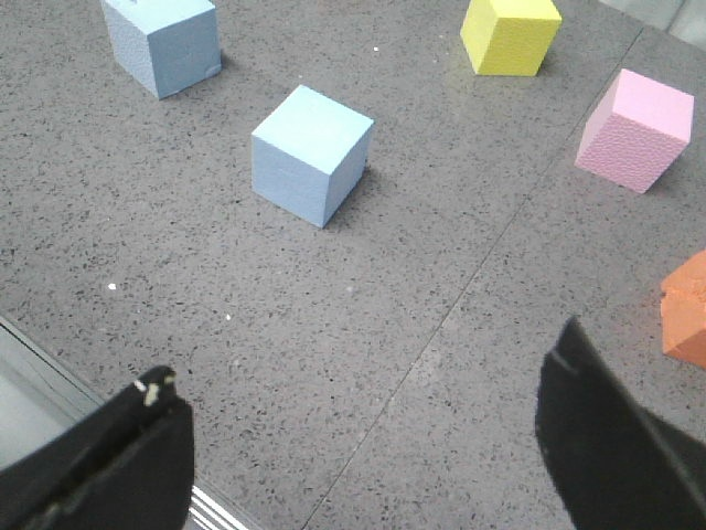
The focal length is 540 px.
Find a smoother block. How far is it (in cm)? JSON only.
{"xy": [311, 155], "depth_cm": 34.3}
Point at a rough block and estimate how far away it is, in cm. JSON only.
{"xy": [161, 43], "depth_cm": 40.0}
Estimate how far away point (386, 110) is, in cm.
46.5
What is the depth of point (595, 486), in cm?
9.2
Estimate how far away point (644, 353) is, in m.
0.36
